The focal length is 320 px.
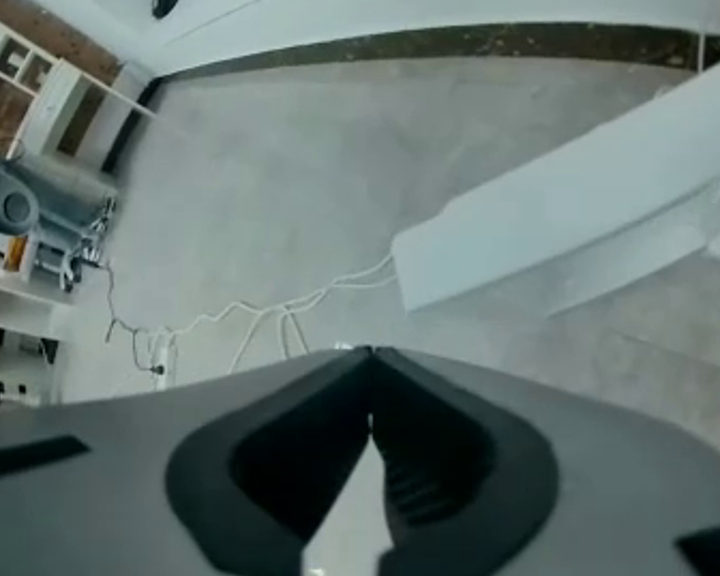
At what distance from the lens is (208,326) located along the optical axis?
2.944 feet

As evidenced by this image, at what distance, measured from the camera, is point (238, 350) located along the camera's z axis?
81.0 centimetres

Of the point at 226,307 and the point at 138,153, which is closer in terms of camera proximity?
the point at 226,307

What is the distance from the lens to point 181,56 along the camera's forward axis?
1.24 meters

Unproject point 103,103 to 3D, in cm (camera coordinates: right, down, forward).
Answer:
(-179.6, -111.2, 163.4)

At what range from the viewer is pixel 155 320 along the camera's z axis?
3.579 feet

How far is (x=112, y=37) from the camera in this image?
127.6 centimetres

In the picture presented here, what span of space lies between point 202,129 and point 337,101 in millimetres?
793

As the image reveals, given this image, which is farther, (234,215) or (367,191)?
(234,215)

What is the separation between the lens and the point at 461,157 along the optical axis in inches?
21.24

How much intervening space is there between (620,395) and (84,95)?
282.9 cm

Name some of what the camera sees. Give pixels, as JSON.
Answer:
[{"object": "swung-out door", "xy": [631, 202]}]

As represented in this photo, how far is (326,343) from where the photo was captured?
66.6 centimetres

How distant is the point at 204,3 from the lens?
2.270ft

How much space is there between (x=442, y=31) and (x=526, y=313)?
0.57m

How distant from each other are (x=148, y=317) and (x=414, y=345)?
1032mm

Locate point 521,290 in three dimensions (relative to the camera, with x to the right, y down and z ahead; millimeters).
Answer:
(246, 13, 472)

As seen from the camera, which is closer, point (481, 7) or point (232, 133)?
point (481, 7)
